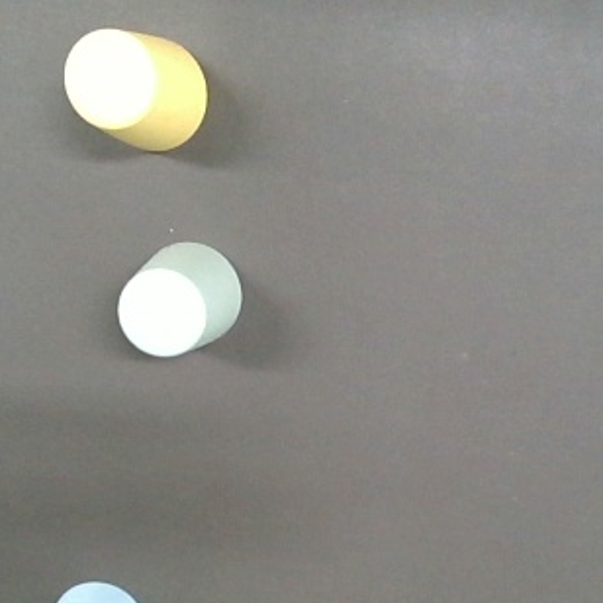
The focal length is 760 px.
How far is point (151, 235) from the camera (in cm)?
55.0
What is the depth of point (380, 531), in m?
0.602
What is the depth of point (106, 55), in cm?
43.8
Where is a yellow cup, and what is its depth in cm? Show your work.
Location: (134, 85)
Opposite edges: (119, 137), (153, 35)
Size in pixels = √((153 - 119)² + (137 - 35)²) = 108 px
Actual size ≈ 6.6 cm
Depth = focal length × actual size / size in pixels = 760 × 6.6 / 108 = 46.4 cm
